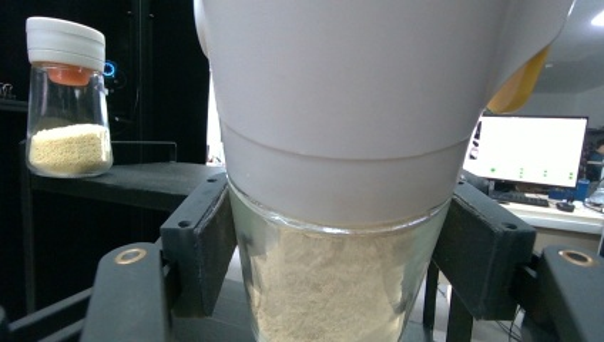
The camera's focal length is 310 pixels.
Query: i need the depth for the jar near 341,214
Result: 6.6 centimeters.
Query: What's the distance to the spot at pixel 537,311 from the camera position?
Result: 6.7 centimeters.
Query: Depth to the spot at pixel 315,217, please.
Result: 6.7 centimeters.
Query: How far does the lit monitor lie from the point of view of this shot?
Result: 150.9 centimeters.
